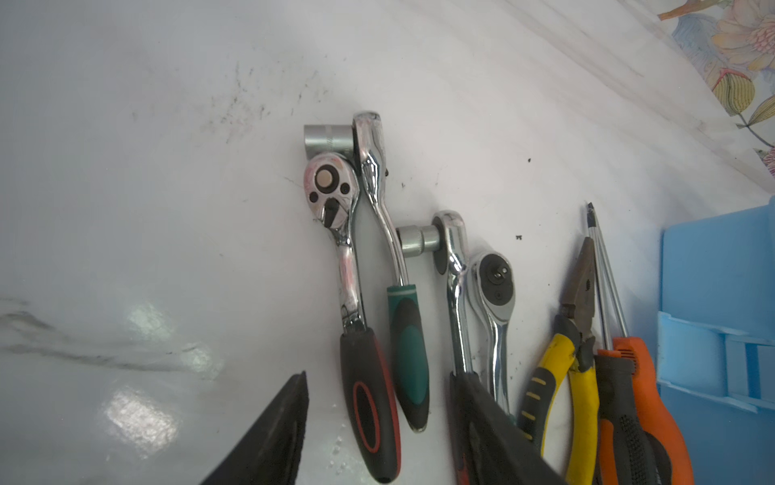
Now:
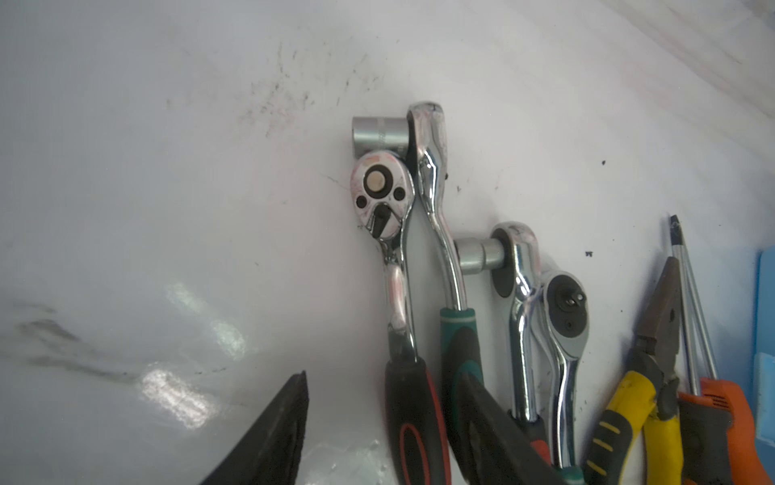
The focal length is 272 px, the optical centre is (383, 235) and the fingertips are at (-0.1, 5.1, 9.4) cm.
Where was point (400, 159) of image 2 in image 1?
[346, 160]
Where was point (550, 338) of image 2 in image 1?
[483, 307]
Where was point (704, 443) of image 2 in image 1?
[615, 388]
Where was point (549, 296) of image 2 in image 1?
[481, 272]
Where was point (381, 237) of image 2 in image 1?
[332, 226]
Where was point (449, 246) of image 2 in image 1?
[391, 232]
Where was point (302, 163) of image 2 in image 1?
[260, 166]
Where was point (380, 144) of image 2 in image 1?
[328, 147]
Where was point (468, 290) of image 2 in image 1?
[410, 268]
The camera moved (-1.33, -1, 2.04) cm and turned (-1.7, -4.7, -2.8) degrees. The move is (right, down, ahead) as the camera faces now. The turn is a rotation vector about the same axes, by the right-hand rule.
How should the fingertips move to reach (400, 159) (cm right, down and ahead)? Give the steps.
Match in image 1: (346, 160)
Lens distortion: small
With the camera's turn undone = (346, 160) rotated by (1.7, 4.7, 2.8) degrees = (372, 151)
Parallax in x = 372 - 400 = -28 px
Pixels from centre = 372 - 383 = -11 px
Depth = (focal length * move right - pixels from centre * move ahead) / parallax = (272 * (-1.33) - (-11) * 2.04) / (-28) = (-361.76 - (-22.44)) / (-28) = -339.32 / (-28) = 12.1 cm
Right of the camera ~ 0.7 cm
Down from the camera ~ -3.2 cm
From the fingertips = (right, down, depth) - fingertips = (0.7, -3.2, 12.1) - (-0.1, 5.1, 9.4) = (0.8, -8.3, 2.7) cm
Between the fingers? no
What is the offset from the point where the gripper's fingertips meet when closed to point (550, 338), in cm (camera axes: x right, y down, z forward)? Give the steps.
Match in image 1: (483, 307)
Lens distortion: small
With the camera's turn undone = (483, 307) rotated by (1.7, 4.7, 2.8) degrees = (505, 306)
Parallax in x = 505 - 550 = -45 px
Pixels from centre = 505 - 383 = 122 px
Depth = (focal length * move right - pixels from centre * move ahead) / parallax = (272 * (-1.33) - 122 * 2.04) / (-45) = (-361.76 - 248.88) / (-45) = -610.64 / (-45) = 13.6 cm
Right of the camera ~ 8.3 cm
Down from the camera ~ 4.8 cm
From the fingertips = (right, down, depth) - fingertips = (8.3, 4.8, 13.6) - (-0.1, 5.1, 9.4) = (8.4, -0.3, 4.2) cm
Between the fingers? no
